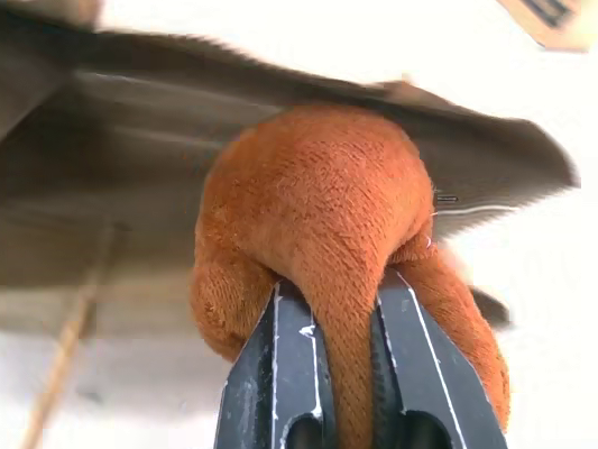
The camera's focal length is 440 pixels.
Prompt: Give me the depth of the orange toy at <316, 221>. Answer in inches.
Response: 3.0

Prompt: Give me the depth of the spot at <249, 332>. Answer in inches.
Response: 3.6

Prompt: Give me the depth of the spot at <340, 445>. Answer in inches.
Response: 2.5

